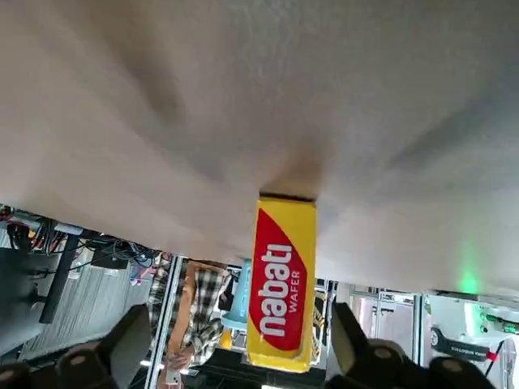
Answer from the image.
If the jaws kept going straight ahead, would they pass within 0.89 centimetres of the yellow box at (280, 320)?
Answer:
no
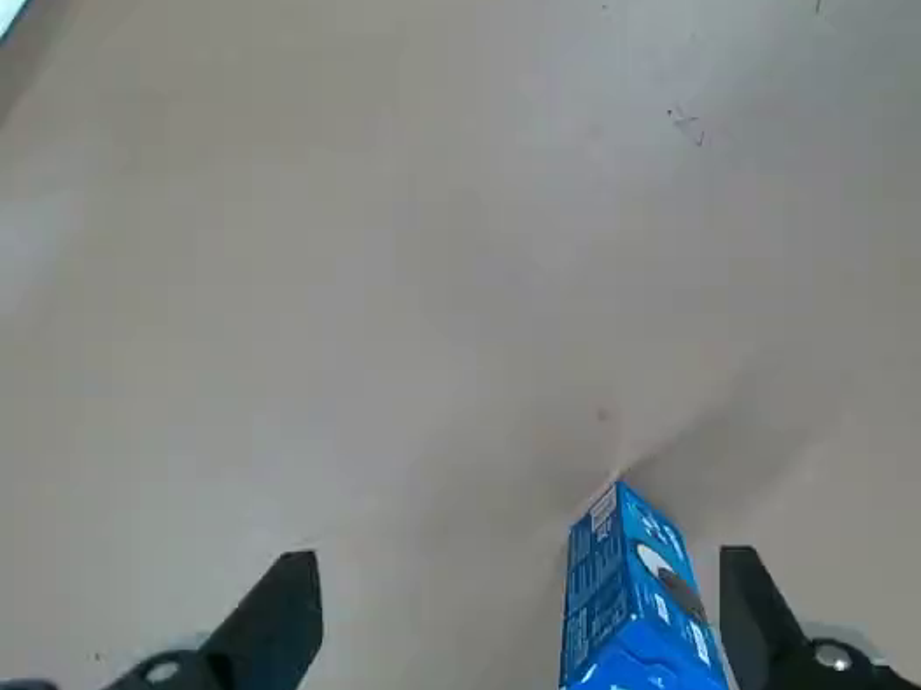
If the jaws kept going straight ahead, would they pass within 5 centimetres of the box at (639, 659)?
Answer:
no
